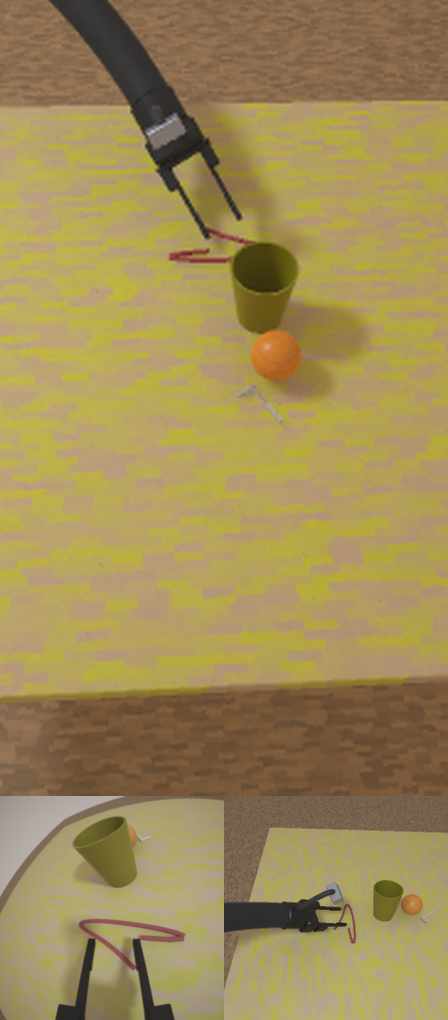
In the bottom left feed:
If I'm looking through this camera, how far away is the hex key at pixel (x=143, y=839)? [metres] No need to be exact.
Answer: Around 0.28 m.
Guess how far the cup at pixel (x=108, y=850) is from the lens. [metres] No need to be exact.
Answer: 0.16 m.
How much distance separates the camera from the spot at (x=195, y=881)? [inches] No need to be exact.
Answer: Estimated at 7 in.
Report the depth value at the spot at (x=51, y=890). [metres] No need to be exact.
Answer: 0.34 m from the camera.
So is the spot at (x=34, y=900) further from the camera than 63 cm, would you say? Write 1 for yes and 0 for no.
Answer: 0
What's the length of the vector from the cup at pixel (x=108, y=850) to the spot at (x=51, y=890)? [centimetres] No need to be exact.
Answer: Best guess: 24 cm.
